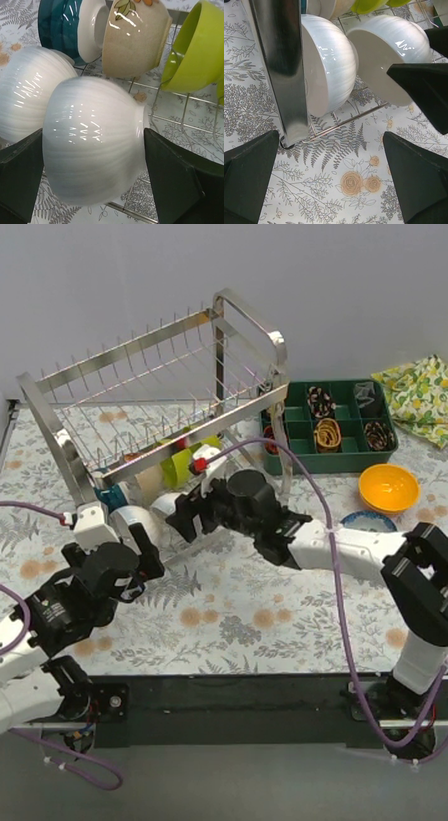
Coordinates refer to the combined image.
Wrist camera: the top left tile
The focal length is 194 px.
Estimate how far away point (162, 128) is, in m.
0.290
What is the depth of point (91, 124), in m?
0.124
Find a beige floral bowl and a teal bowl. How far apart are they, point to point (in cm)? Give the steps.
Beige floral bowl: at (136, 30), depth ~ 20.4 cm
Teal bowl: at (63, 20), depth ~ 22.3 cm
Gap in the image plane ~ 8.3 cm
Depth gap = 22.3 - 20.4 = 1.9 cm
Total distance = sqrt(gap in the image plane**2 + depth gap**2) = sqrt(8.3**2 + 1.9**2) = 8.5 cm
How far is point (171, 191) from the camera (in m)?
0.092
